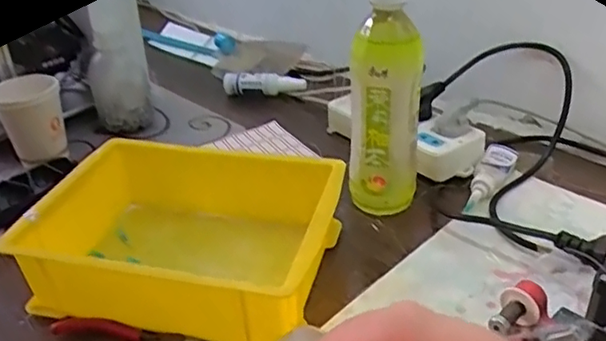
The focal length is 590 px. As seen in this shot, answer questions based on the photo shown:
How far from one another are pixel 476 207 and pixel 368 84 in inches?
6.61

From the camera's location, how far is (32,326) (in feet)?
1.648

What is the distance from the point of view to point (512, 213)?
58.3 centimetres

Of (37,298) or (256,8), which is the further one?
(256,8)

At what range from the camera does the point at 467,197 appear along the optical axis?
59.1cm

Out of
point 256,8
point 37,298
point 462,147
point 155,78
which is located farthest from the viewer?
point 256,8

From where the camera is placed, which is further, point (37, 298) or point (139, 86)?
point (139, 86)

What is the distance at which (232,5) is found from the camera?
4.045ft

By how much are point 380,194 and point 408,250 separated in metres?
0.060

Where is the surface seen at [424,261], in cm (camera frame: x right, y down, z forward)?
(11.0, 8.2, 53.7)

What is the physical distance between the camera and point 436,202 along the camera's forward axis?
1.975 ft

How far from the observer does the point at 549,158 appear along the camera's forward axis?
25.10 inches

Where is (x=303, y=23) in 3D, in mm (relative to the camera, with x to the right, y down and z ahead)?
(1, -323, 1306)

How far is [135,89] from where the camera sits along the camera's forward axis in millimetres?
754

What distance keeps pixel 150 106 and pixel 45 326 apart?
33.7 centimetres

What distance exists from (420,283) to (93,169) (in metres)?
0.319

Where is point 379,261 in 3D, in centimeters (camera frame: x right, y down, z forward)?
(6.8, 8.1, 52.9)

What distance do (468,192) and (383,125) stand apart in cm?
12.8

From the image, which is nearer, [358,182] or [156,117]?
[358,182]

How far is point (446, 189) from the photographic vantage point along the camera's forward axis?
0.615m

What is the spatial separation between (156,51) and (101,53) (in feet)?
1.253

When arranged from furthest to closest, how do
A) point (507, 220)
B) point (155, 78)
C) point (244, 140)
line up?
point (155, 78) > point (244, 140) > point (507, 220)

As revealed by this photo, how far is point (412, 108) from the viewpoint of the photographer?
0.539 metres
